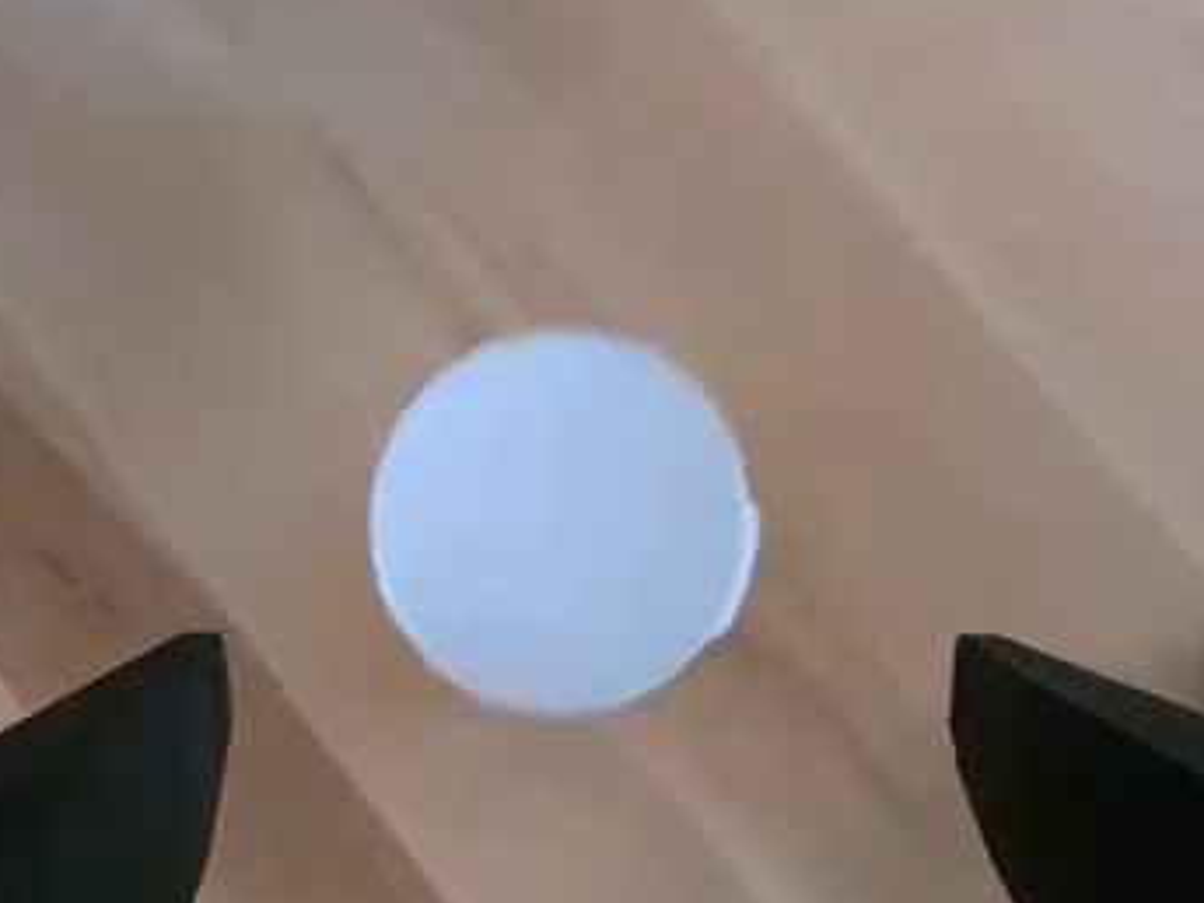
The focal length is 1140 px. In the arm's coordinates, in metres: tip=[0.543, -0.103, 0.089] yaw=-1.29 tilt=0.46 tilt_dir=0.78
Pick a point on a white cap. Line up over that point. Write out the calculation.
White cap: pixel (561, 509)
Where the gripper would land: (628, 654)
Gap right in the picture ≈ -0.007 m
Gap up in the picture ≈ 0.017 m
Picture right, in the arm's axes = (cos(yaw), sin(yaw)) = (cos(-1.29), sin(-1.29)) = (0.277, -0.961)
Picture up, in the arm's axes = (-sin(yaw), cos(yaw)) = (0.961, 0.277)
Move = gap right × picture right + gap up × picture up = -0.007 × (0.277, -0.961) + 0.017 × (0.961, 0.277) = (0.014, 0.011) m
New position = tip + move = (0.543, -0.103) + (0.014, 0.011) = (0.557, -0.092) m
Length of the move = √(0.014² + 0.011²) = 0.018 m
Lined up before the move (within 0.02 m)? 0.018 < 0.02, so yes
